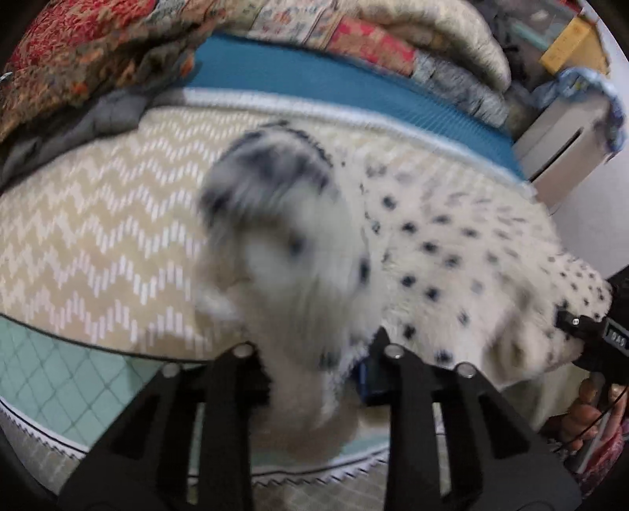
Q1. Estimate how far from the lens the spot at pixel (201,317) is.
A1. 13.3 cm

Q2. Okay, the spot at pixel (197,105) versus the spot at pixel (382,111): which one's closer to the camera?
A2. The spot at pixel (197,105)

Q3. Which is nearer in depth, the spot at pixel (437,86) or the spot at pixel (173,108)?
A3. The spot at pixel (173,108)

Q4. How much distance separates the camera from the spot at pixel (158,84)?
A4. 18.5 cm

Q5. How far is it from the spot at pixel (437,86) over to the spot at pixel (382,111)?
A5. 36.9 cm

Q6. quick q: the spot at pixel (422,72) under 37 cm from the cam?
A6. Nope

